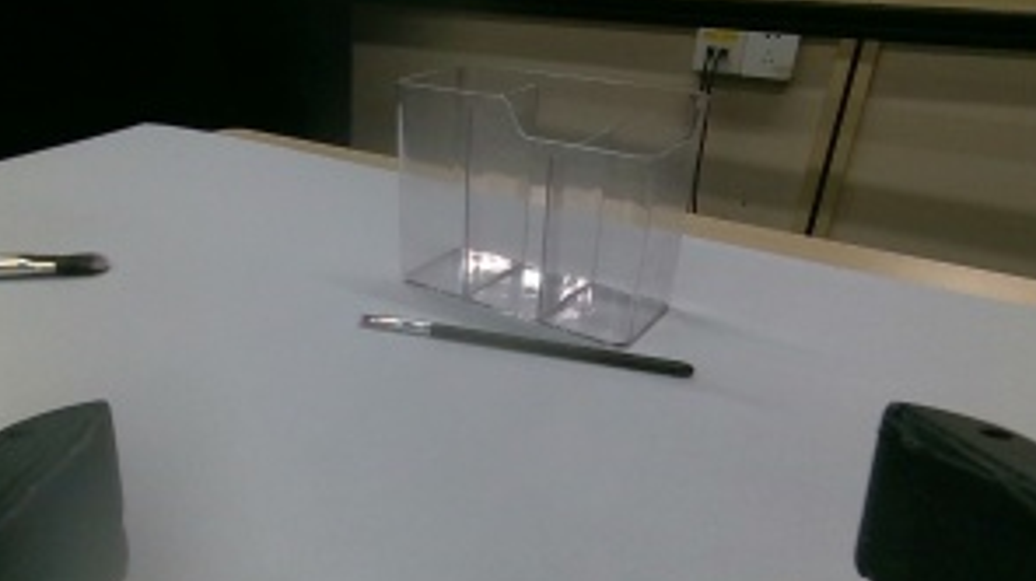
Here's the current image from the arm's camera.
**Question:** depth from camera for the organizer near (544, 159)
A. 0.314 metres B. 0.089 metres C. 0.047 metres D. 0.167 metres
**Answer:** A.

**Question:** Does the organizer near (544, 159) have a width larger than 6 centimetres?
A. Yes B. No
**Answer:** A.

